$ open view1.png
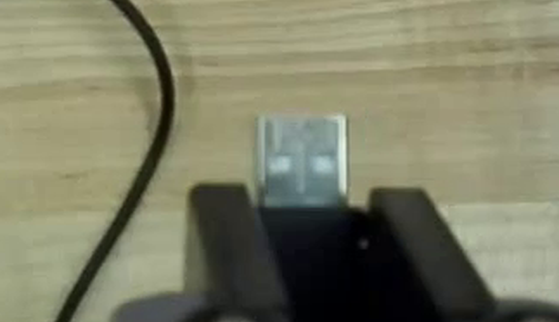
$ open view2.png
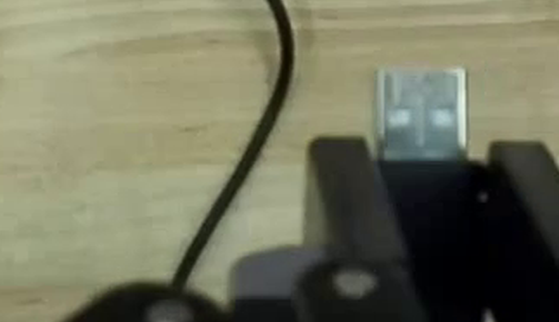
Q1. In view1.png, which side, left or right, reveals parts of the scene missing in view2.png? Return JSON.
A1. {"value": "right"}

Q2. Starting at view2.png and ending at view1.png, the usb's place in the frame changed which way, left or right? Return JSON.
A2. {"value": "left"}

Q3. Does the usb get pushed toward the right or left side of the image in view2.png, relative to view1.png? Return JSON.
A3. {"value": "right"}

